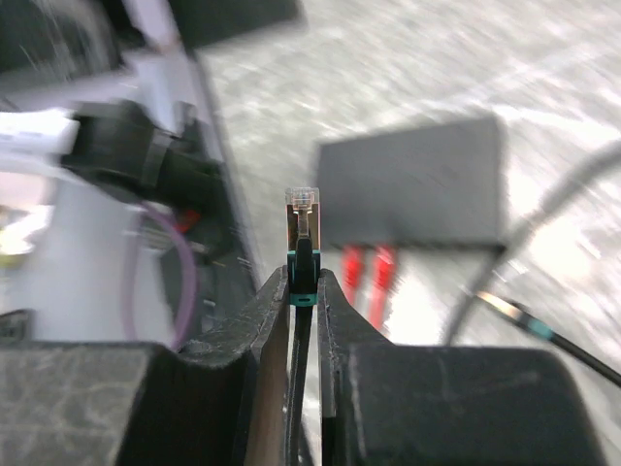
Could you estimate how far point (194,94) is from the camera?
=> I'd estimate 52.3 cm.
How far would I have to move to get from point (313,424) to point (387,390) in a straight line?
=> That's roughly 32.4 cm.
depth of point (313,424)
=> About 31.8 cm.
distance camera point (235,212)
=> It's about 43.1 cm away.
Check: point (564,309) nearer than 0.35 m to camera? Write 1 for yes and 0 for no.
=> 1
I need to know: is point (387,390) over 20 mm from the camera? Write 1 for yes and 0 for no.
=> 1
